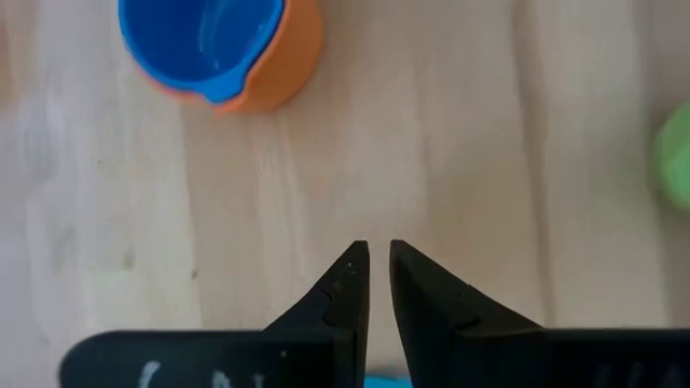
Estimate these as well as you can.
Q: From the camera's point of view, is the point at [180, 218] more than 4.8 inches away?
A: yes
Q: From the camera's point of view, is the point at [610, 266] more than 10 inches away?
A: no
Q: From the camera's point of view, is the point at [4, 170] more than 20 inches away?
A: no
